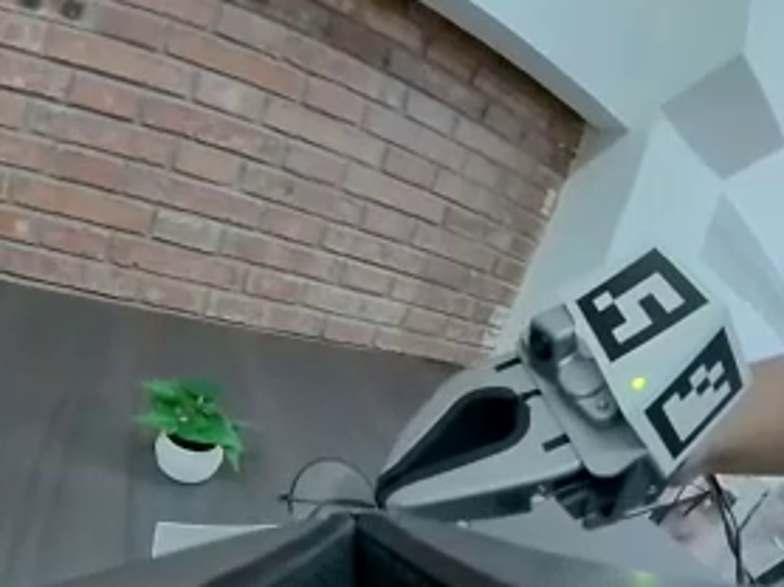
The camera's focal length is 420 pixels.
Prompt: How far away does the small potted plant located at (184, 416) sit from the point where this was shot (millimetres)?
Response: 367 mm

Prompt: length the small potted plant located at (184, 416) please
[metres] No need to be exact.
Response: 0.10 m

